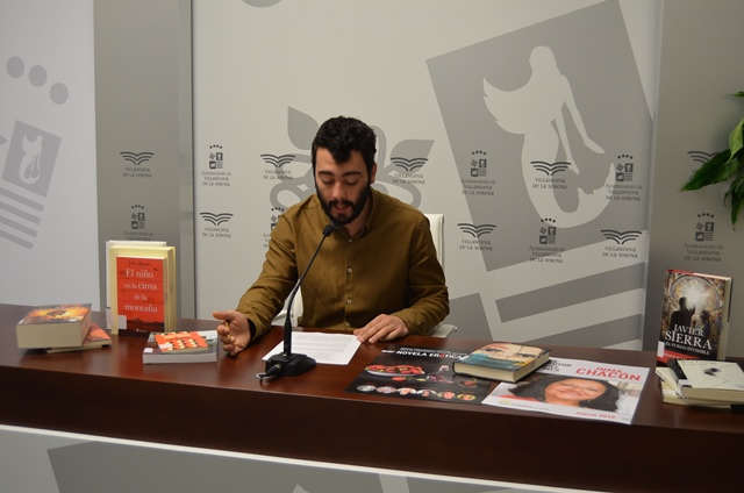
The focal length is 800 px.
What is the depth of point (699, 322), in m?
1.90
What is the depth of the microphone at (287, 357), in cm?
194.0
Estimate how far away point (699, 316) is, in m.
1.90
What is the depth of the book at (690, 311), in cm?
191.6
